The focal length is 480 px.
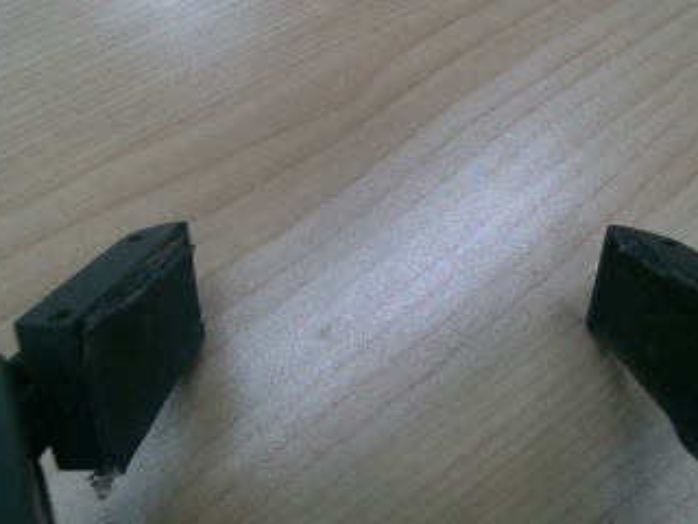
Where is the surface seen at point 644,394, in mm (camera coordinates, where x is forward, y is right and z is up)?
(96, 62, -27)

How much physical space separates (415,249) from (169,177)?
0.204 feet

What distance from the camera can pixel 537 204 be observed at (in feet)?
0.373

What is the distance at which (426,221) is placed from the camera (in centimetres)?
11.2

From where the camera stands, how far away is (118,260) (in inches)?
2.95

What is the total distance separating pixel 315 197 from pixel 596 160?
72mm

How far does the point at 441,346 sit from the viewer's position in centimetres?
10.0

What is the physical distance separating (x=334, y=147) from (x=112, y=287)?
2.69 inches

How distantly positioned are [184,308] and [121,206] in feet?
0.142

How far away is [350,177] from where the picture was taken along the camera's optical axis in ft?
0.382

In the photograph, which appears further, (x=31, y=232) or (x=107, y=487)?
(x=31, y=232)

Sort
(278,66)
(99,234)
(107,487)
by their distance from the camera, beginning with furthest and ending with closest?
(278,66)
(99,234)
(107,487)

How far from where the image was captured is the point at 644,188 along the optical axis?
115mm

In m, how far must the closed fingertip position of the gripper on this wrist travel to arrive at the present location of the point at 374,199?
0.019

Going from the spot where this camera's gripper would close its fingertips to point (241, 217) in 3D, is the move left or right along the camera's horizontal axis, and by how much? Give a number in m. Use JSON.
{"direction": "left", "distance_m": 0.039}

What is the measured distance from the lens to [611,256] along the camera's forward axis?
85mm

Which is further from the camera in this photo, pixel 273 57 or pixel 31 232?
pixel 273 57

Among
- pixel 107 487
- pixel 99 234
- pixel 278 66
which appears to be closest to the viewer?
pixel 107 487

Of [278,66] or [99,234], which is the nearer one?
[99,234]

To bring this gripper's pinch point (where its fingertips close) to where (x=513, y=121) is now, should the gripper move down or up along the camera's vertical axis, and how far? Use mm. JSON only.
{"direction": "up", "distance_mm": 39}

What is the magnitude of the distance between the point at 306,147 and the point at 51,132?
0.215ft

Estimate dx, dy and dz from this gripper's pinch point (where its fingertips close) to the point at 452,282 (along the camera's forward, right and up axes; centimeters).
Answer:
(-0.6, 1.0, -0.3)

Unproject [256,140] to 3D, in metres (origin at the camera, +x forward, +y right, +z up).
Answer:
(0.121, -0.023, 0.031)

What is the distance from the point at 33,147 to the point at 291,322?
0.265 feet

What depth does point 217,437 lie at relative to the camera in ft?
0.304

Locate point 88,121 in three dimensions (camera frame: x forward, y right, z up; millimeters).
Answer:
(124, -67, 36)

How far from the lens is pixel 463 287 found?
0.105 metres
